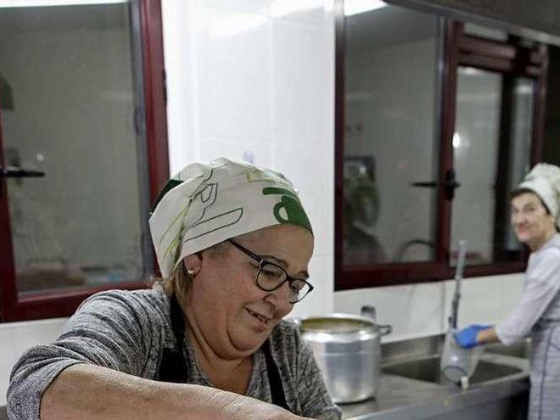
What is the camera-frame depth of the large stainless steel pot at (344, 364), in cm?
162.8
